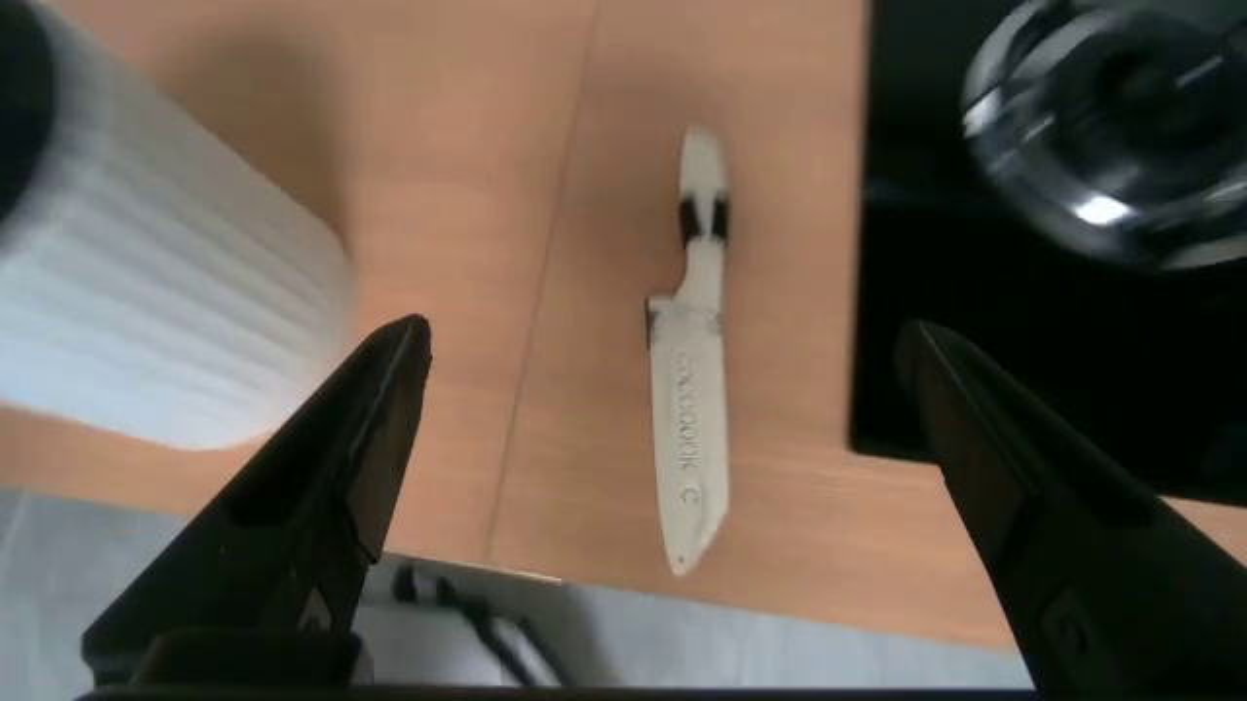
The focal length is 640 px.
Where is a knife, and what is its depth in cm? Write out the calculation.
Position in the image: (690, 419)
Edges: (650, 351), (724, 351)
Span in the image = 724 − 650 = 74 px
Actual span ≈ 4.4 cm
Depth = focal length × actual span ÷ span in the image = 640 × 4.4 ÷ 74 = 38.1 cm
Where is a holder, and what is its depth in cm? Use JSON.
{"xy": [156, 293], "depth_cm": 26.6}
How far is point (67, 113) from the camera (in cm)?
23.6
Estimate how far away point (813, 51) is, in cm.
47.1
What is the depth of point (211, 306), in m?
0.295
